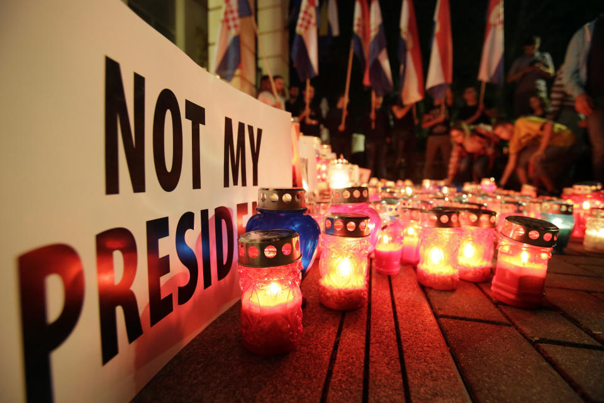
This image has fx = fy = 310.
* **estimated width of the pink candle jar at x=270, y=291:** 7.2 centimeters.
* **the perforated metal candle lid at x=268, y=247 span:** 7.4 centimeters.
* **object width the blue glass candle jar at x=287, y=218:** 12.3 centimeters.
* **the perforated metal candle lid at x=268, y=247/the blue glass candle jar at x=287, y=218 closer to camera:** The perforated metal candle lid.
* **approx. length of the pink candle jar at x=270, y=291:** 15.4 centimeters.
